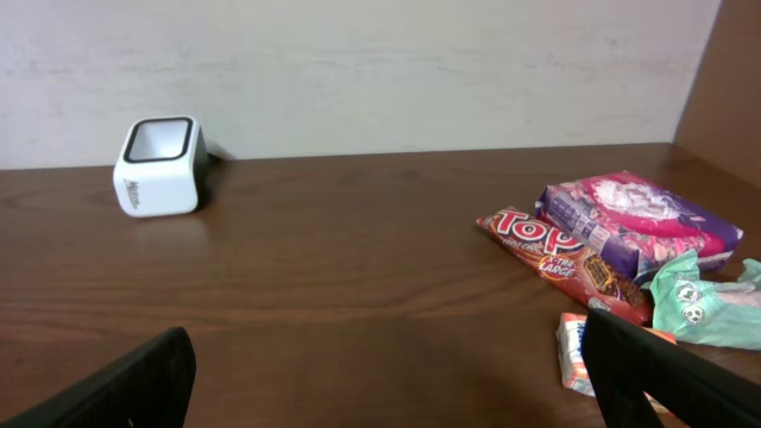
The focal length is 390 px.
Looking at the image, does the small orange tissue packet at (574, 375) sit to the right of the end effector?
Yes.
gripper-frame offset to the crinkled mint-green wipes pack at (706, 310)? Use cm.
Move 23.6 centimetres to the right, 10.7 centimetres down and 15.0 centimetres forward.
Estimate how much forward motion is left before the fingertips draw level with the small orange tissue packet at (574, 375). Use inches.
About 4.4 inches, forward only.
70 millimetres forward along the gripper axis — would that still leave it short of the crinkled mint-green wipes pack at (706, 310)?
Yes.
